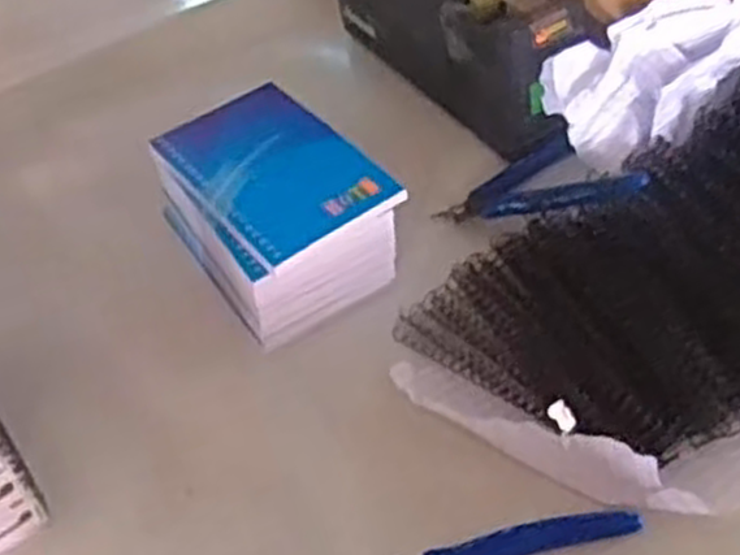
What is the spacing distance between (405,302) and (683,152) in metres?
0.182

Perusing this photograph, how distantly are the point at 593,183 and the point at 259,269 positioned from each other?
18.7 cm

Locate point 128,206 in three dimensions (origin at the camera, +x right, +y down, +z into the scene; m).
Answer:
(-0.147, -0.046, 0.662)

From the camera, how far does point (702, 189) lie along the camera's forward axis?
546mm

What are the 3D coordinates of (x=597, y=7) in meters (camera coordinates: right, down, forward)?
(0.140, -0.165, 0.598)

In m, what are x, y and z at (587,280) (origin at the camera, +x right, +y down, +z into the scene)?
(0.116, 0.001, 0.527)

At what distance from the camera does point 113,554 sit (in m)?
0.480

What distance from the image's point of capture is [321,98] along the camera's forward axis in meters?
0.675

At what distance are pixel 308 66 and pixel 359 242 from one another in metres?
0.207

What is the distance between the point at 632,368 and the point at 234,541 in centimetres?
20.2

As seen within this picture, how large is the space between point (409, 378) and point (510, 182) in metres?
0.145

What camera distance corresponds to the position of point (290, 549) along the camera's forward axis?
1.527 feet

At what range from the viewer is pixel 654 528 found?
43.9cm

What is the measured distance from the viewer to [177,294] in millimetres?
589

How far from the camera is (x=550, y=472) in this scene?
1.513 feet

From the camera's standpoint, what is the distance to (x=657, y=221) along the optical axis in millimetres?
536

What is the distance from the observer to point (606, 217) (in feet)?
1.778
